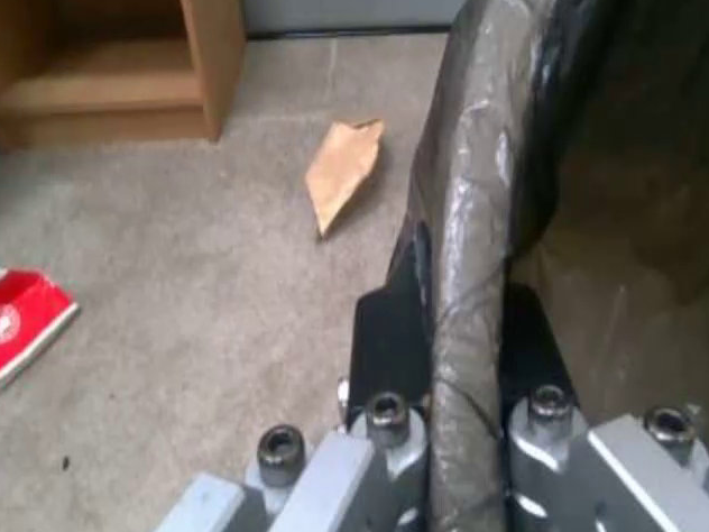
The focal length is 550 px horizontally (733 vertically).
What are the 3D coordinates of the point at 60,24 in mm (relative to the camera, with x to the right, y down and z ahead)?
(-620, -384, 1205)

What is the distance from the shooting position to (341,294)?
2.475 ft

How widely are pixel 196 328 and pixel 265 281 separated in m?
0.103

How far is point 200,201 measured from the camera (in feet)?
2.955

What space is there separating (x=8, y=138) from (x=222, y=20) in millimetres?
418

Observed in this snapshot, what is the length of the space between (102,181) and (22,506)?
1.512 ft

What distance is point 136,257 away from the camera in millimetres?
826

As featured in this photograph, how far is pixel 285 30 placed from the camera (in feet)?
4.102

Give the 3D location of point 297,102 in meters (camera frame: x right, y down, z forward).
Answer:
(-0.106, -0.234, 1.072)

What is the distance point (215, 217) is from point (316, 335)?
261 millimetres

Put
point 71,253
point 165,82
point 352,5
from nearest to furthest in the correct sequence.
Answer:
point 71,253, point 165,82, point 352,5

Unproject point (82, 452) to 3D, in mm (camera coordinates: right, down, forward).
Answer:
(-300, 156, 633)

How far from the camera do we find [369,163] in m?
0.863

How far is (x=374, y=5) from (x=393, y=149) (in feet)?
1.200

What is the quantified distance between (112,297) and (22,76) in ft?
1.703

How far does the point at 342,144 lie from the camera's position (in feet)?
2.976

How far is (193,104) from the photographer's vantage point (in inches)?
39.72

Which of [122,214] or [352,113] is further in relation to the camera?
[352,113]

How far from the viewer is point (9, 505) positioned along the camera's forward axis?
601mm

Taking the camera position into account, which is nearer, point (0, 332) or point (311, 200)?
point (0, 332)

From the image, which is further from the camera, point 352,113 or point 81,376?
point 352,113

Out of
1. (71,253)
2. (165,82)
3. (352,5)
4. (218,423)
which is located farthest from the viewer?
(352,5)

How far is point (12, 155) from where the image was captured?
3.326 feet
